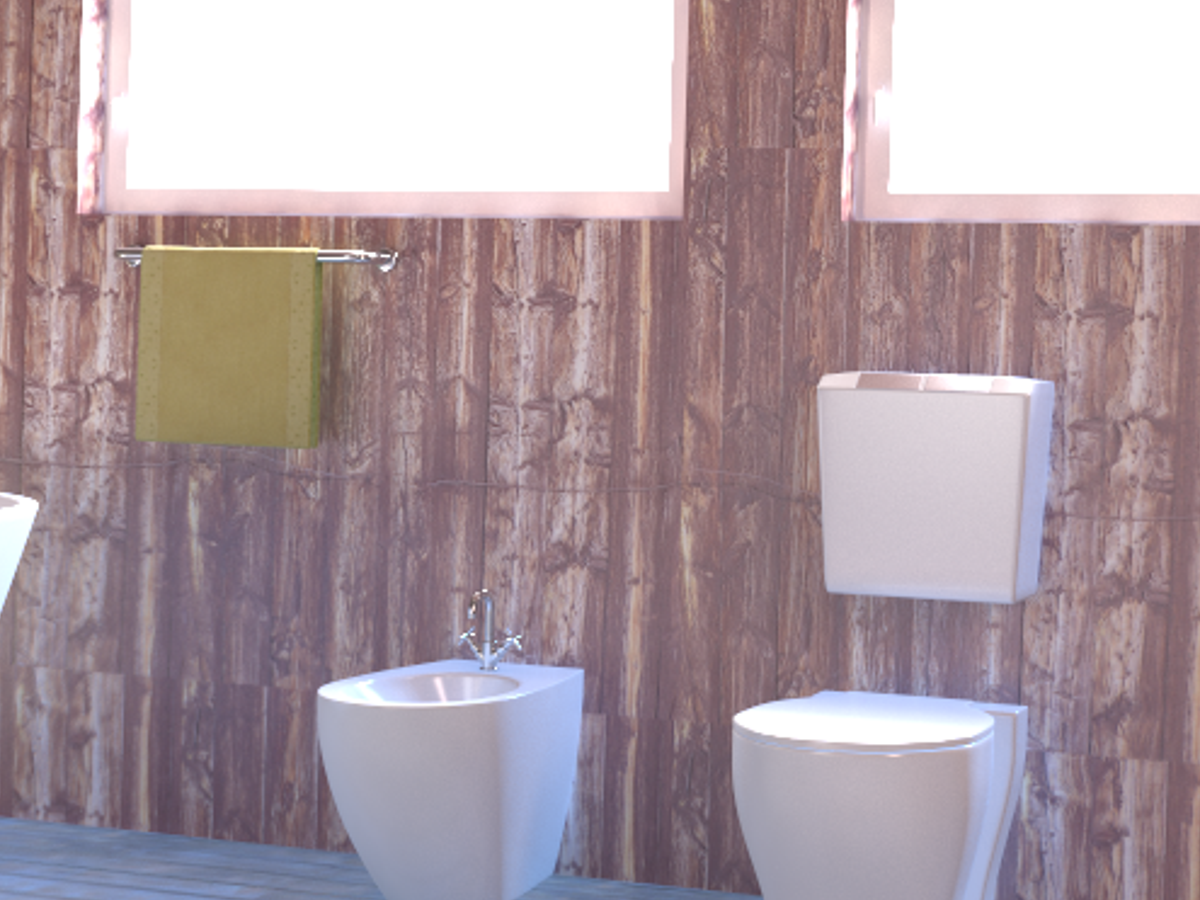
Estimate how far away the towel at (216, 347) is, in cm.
392.9
